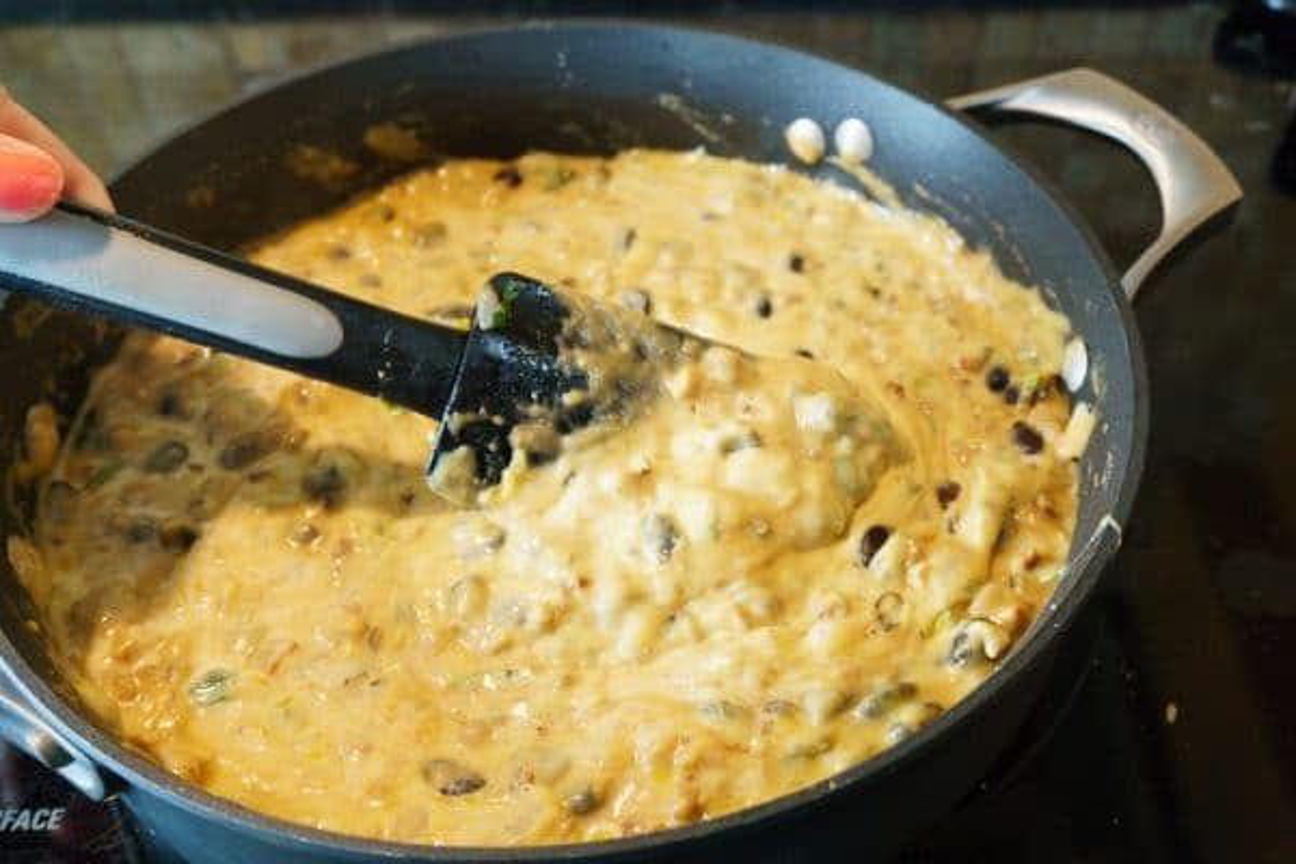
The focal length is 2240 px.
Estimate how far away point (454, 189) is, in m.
0.693
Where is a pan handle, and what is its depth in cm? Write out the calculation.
Position in the image: (1141, 135)
Opposite edges: (1031, 78), (1219, 212)
Apparent size = √((1219 - 1031)² + (212 - 78)²) = 231 px
Real size ≈ 6.1 cm
Distance = focal length × real size / apparent size = 2240 × 6.1 / 231 = 59.2 cm
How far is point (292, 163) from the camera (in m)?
0.670
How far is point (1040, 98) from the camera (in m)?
0.612
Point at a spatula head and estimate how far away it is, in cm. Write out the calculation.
Position in the image: (543, 381)
Opposite edges: (428, 461), (644, 316)
Apparent size = √((644 - 428)² + (461 - 316)²) = 260 px
Real size ≈ 6.6 cm
Distance = focal length × real size / apparent size = 2240 × 6.6 / 260 = 56.9 cm
